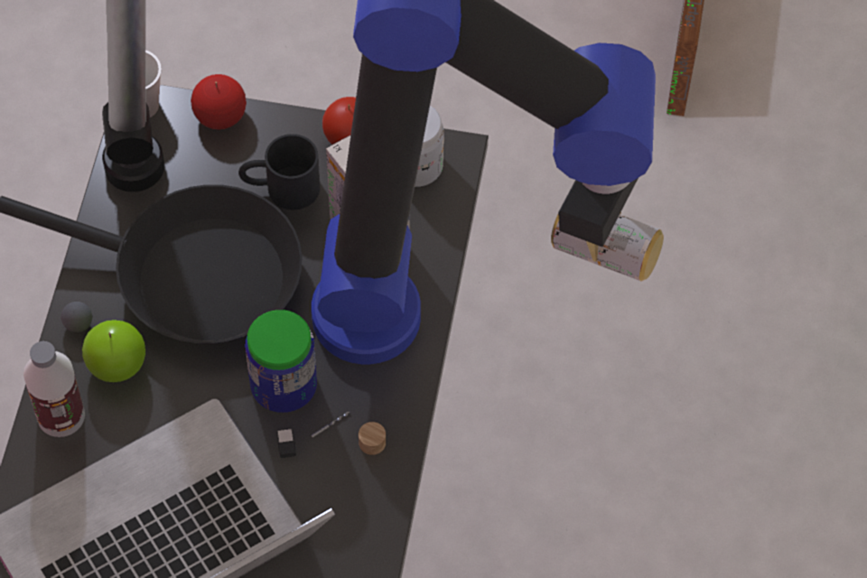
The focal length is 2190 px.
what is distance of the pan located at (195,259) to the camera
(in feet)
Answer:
9.4 feet
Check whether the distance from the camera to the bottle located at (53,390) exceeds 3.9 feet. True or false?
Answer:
true
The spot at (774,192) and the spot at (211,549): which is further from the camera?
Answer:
the spot at (774,192)
